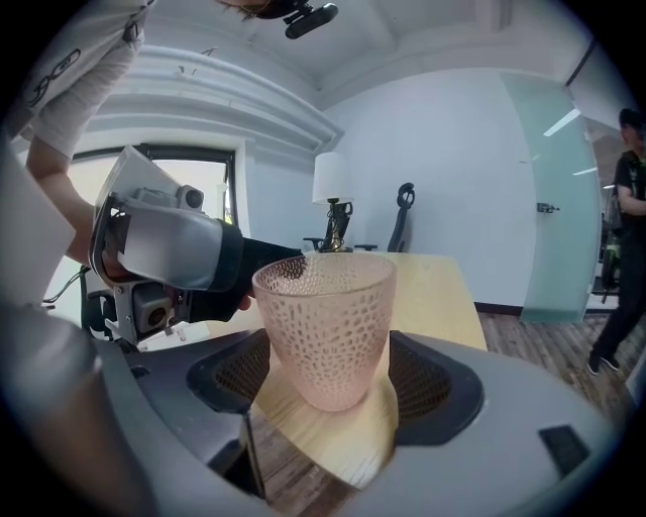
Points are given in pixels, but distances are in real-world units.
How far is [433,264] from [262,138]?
1.846 meters

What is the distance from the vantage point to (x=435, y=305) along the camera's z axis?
0.631 feet

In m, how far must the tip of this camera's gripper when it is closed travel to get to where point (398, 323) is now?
0.121

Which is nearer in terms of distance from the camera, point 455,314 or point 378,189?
point 455,314

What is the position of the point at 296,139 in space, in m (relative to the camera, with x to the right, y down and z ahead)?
(-0.345, -1.436, 1.581)

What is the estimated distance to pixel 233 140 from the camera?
1124mm

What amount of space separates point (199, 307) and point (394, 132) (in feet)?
6.150

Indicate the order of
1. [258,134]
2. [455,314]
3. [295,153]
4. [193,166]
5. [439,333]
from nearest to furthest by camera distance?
[439,333]
[455,314]
[193,166]
[258,134]
[295,153]

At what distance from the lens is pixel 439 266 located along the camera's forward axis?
35.9 centimetres

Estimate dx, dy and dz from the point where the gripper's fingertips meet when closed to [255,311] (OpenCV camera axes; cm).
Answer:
(-9.8, 3.0, 10.9)

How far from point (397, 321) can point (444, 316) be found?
0.068 m

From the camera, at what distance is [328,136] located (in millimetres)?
1625

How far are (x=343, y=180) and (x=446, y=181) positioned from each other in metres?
1.212

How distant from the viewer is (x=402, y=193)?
3.404 ft

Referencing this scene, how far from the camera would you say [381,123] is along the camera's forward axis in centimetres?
124.8

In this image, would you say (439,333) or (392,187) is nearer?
(439,333)

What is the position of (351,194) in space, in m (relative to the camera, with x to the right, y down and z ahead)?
(0.096, -0.221, 0.509)

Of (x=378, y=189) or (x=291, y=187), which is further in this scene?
(x=291, y=187)

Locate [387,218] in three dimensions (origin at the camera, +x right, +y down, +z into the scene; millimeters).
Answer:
(636, -394, 1463)

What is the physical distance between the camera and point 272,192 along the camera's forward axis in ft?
4.877

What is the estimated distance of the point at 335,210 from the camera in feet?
1.796

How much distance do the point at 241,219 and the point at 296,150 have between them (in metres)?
1.089

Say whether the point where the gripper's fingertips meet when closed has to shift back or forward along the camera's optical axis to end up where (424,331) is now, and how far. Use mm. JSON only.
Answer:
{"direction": "forward", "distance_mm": 41}

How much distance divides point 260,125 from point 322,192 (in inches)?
59.92

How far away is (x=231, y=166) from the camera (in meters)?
1.310

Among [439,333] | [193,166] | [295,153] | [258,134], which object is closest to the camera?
[439,333]

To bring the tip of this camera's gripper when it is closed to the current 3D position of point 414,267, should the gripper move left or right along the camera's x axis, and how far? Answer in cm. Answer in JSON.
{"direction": "right", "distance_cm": 24.6}
